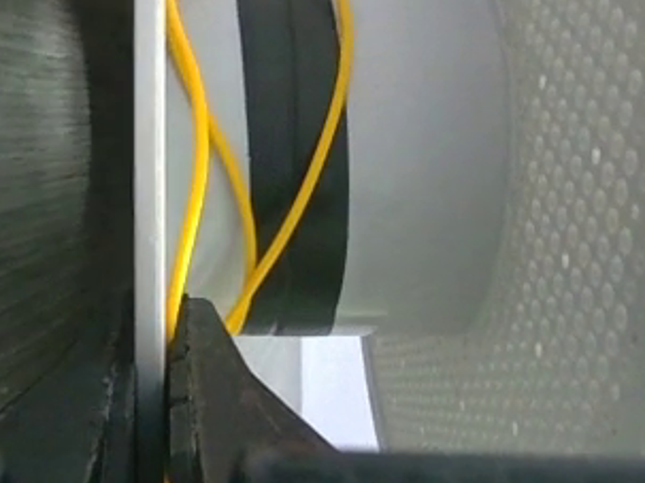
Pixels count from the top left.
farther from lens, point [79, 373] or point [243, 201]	point [243, 201]
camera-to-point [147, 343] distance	112 mm
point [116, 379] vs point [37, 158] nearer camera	point [116, 379]
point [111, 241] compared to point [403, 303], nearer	point [403, 303]
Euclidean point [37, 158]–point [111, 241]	58 mm
